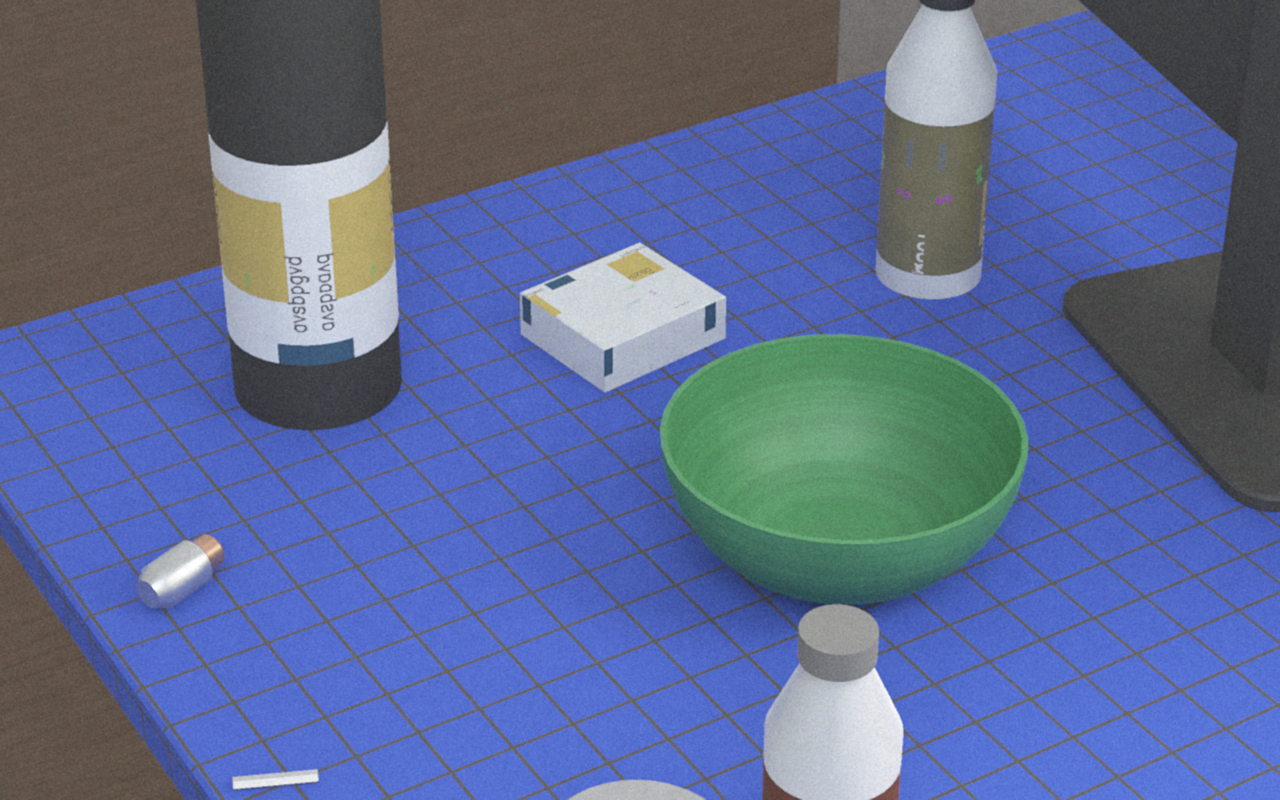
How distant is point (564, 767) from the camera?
1.21 meters

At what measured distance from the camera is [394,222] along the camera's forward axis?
1.60m

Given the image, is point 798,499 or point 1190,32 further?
point 1190,32

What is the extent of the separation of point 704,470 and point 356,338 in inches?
7.68

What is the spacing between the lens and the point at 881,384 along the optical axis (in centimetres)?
137.5

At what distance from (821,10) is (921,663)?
2655mm

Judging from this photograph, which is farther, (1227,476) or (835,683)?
(1227,476)

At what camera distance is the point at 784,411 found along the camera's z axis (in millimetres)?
1377

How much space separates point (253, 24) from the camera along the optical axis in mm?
1297

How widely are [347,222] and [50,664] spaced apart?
1.41 metres

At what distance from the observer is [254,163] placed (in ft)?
4.40

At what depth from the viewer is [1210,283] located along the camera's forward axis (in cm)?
152.4

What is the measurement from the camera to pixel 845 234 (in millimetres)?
1587

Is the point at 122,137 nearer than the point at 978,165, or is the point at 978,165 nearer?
the point at 978,165

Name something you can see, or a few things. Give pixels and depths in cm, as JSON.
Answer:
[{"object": "bowl", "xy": [842, 464], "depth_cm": 137.7}, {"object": "bottle", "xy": [833, 716], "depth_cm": 103.9}]

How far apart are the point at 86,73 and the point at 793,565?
2.62m

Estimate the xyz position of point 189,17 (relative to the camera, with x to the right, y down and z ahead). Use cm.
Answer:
(-62.0, -52.6, 382.1)

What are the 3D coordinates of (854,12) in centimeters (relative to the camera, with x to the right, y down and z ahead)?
(22.1, -40.0, 286.7)
